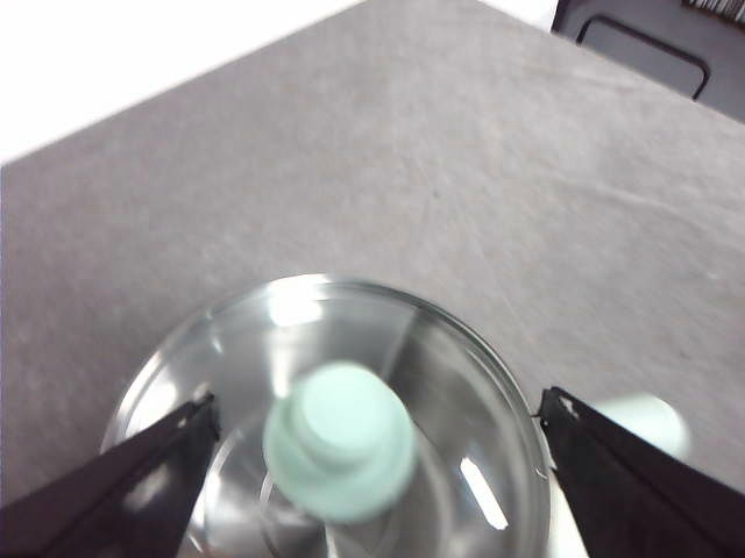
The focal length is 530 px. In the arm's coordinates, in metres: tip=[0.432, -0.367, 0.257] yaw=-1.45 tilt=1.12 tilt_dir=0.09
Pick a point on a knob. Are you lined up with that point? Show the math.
Knob: pixel (340, 437)
Going straight down, the gripper lands at: (374, 501)
Error right in the picture ~ -0.011 m
Error up in the picture ~ 0.009 m
Picture right, in the arm's axes = (cos(yaw), sin(yaw)) = (cos(-1.45), sin(-1.45)) = (0.121, -0.993)
Picture up, in the arm's axes = (-sin(yaw), cos(yaw)) = (0.993, 0.121)
Move = error right * picture right + error up * picture up = -0.011 * (0.121, -0.993) + 0.009 * (0.993, 0.121) = (0.008, 0.012) m
New position = tip + move = (0.432, -0.367) + (0.008, 0.012) = (0.440, -0.355) m
Distance to move = sqrt(0.008**2 + 0.012**2) = 0.014 m
Lined up (within 0.02 m)? 0.014 < 0.02, so yes
